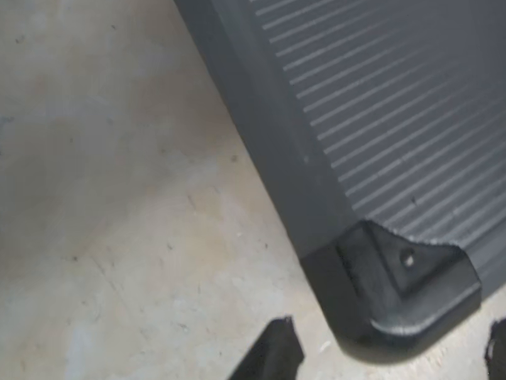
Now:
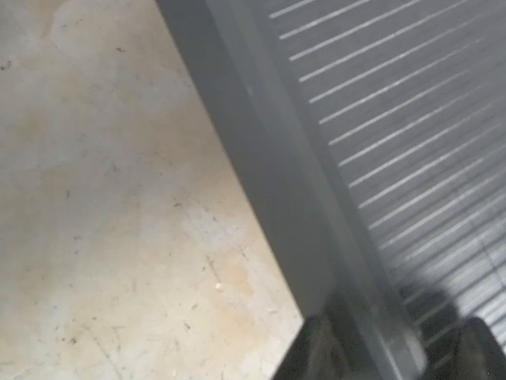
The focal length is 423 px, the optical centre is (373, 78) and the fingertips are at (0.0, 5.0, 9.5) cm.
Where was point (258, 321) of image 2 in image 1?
[229, 244]
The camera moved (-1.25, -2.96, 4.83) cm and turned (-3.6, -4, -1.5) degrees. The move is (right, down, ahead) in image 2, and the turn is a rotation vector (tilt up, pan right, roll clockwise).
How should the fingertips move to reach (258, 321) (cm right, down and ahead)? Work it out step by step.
In image 1: (229, 244)
Lens distortion: small
Corrected for the turn = (229, 244) rotated by (3.6, 4, 1.5) degrees = (260, 208)
Parallax in y = 208 − 321 = -113 px
Pixels from centre = 208 − 78 = 130 px
Depth = (focal length × move down − pixels from centre × move ahead) / parallax = (423 × (-2.96) − 130 × 4.83) / (-113) = (-1252.08 − 627.9) / (-113) = -1879.98 / (-113) = 16.6 cm
Right of the camera ≈ -4.5 cm
Down from the camera ≈ 8.9 cm
Offset = (right, down, depth) − fingertips = (-4.5, 8.9, 16.6) − (0.0, 5.0, 9.5) = (-4.5, 3.9, 7.1) cm
Between the fingers? no
